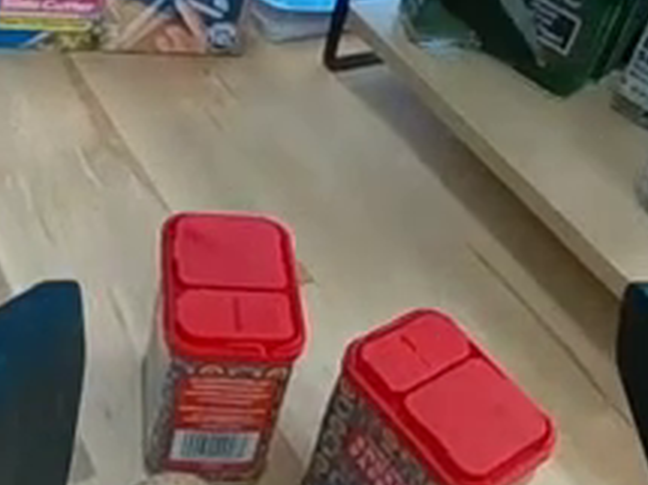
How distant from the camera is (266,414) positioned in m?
0.347

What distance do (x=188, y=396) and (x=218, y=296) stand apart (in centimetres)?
3.5

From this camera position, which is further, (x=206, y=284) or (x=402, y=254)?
(x=402, y=254)

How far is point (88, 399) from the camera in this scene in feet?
1.278

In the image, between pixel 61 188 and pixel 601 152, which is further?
pixel 601 152

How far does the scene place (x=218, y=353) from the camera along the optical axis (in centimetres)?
32.0

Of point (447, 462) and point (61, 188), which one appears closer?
point (447, 462)

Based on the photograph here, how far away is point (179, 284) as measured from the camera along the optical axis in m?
0.334

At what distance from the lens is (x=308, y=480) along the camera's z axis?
14.88 inches

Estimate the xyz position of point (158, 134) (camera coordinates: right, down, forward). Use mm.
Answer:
(-89, -58, 515)

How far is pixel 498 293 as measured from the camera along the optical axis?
1.587 ft

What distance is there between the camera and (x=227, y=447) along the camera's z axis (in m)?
0.358

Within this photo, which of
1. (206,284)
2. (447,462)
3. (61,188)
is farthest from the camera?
(61,188)

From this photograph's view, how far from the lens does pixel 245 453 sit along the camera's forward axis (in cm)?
36.3

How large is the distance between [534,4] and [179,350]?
301mm

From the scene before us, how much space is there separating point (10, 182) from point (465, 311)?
0.227m

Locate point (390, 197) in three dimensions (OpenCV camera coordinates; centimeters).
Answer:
(3.4, -2.5, 51.9)

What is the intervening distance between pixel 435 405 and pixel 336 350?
119 millimetres

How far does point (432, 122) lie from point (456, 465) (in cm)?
30.6

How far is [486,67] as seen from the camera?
54.4 cm

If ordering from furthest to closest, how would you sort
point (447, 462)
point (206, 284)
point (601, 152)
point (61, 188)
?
1. point (601, 152)
2. point (61, 188)
3. point (206, 284)
4. point (447, 462)

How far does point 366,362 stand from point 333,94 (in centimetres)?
27.8

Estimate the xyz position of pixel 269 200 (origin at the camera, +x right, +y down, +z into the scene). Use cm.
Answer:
(-2.8, -2.2, 49.7)
